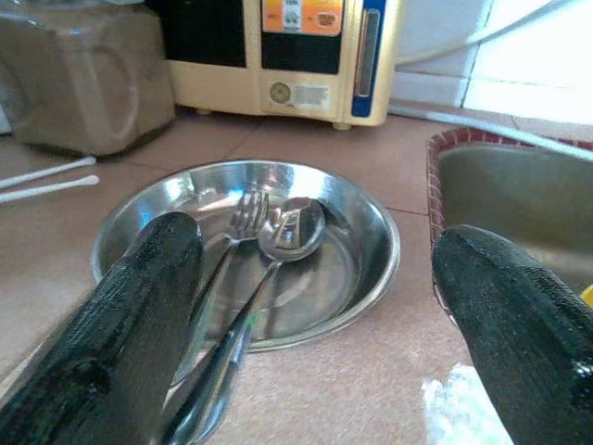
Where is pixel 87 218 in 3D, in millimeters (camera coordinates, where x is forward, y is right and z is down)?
(262, -151, -1)

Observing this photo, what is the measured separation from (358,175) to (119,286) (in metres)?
0.28

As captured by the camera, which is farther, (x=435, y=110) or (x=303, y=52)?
(x=435, y=110)

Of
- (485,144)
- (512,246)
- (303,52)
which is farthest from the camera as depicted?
(485,144)

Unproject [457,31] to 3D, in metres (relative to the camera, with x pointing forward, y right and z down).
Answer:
(0.444, 0.186, -0.226)

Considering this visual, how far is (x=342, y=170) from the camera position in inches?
13.27

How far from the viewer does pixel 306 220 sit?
0.817 ft

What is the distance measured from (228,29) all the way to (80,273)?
24.4cm

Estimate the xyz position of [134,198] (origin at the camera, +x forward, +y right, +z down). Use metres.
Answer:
(0.227, -0.101, -0.013)

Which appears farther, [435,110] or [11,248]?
[435,110]

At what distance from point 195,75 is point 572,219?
453 millimetres

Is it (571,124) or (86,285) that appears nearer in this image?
(86,285)

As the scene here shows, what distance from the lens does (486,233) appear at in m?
0.09

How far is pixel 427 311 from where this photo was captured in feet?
0.68

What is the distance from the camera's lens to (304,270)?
230mm

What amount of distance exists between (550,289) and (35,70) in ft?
1.15

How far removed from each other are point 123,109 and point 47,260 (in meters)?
0.15

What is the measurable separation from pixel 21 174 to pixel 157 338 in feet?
1.04

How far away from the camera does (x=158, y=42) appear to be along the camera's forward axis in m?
0.34

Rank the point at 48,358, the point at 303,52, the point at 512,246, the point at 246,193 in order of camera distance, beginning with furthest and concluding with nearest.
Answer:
1. the point at 303,52
2. the point at 246,193
3. the point at 512,246
4. the point at 48,358

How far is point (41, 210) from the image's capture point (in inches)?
10.49

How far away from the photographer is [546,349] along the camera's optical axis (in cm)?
6.2

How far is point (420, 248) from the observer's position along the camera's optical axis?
0.835 ft
